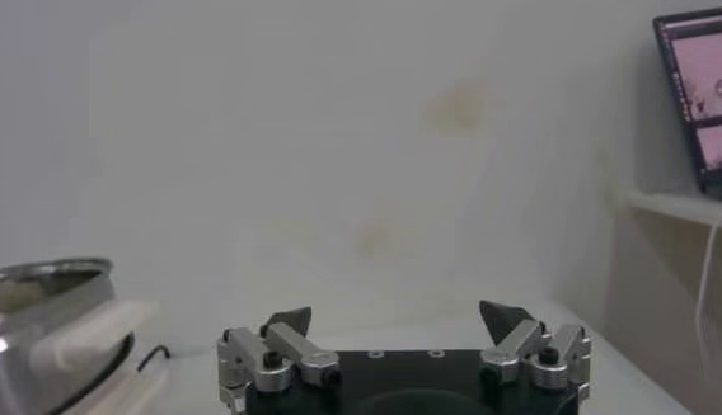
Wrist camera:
How far does the camera sit from the spot at column 703, row 378?

0.671m

From this vantage point, how far off is the spot at column 65, row 147?

0.622m

quick q: the spot at column 215, row 410 farther from cam than the spot at column 347, row 234? Answer yes or no.

no

Need to know if the spot at column 455, row 154 is further from the camera than the spot at column 45, row 353. Answer yes or no.

yes

What's the camera's distance to the spot at column 179, row 37?

0.599m

Let me check the distance from the spot at column 703, row 378 to the spot at column 45, row 353.

0.898m

What distance separates the spot at column 65, row 147 from the spot at column 455, row 154?

0.571m

